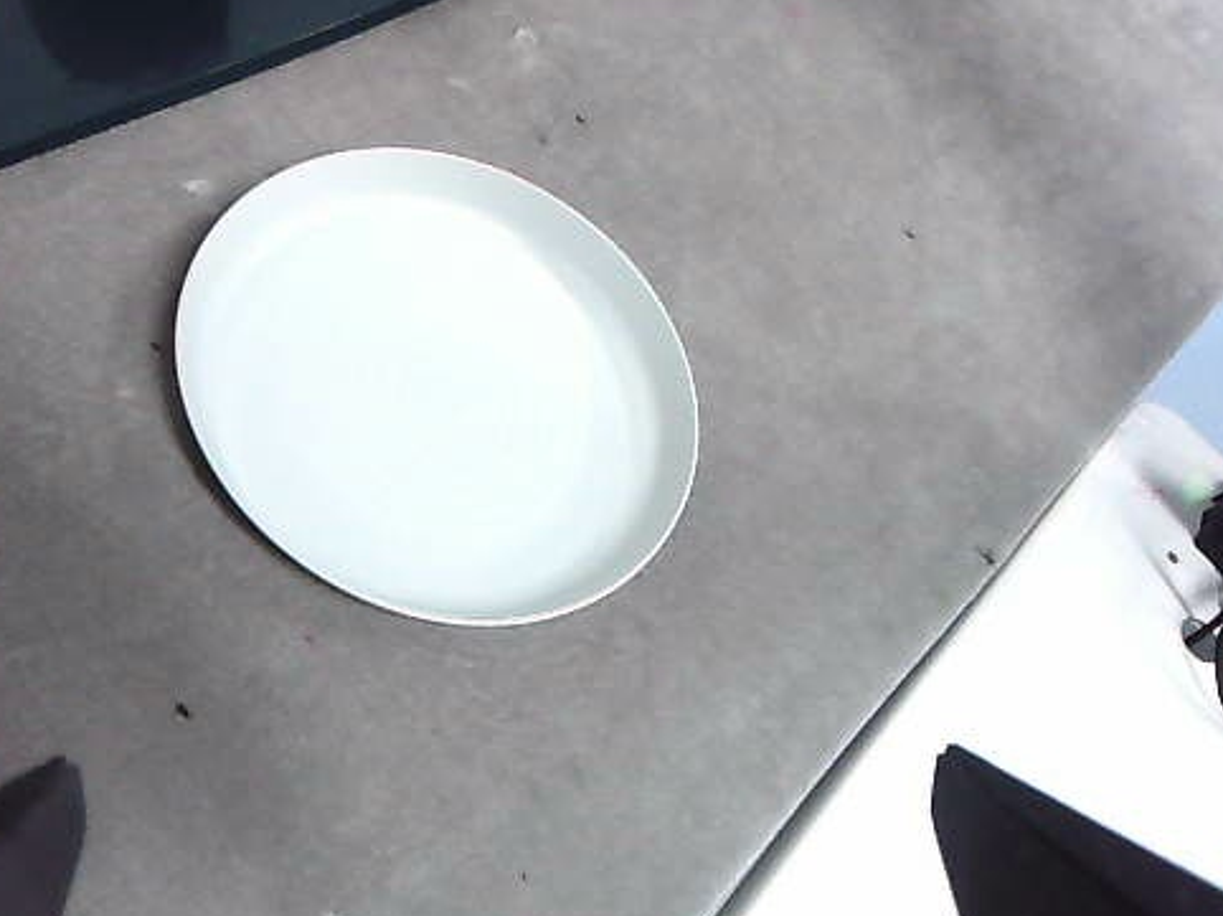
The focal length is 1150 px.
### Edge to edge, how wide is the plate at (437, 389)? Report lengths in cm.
18.9

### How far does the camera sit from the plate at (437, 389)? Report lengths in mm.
410

